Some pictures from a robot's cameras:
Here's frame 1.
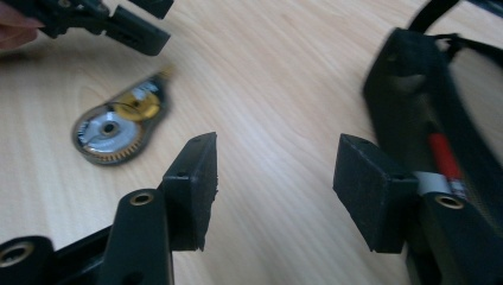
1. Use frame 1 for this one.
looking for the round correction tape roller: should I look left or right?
Left.
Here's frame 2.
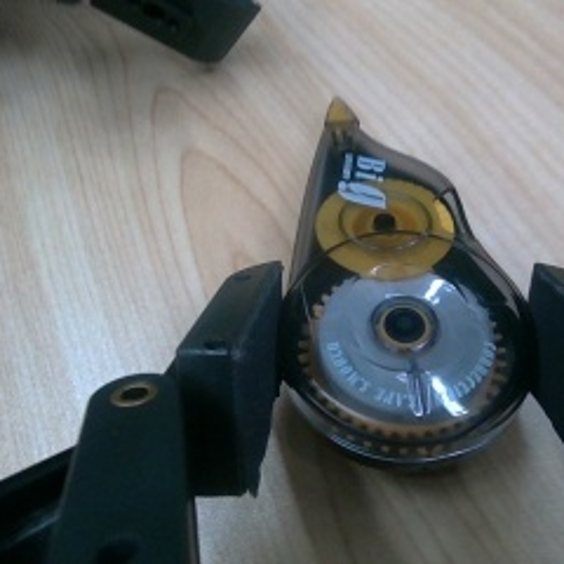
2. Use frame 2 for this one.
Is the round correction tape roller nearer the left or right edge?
Right.
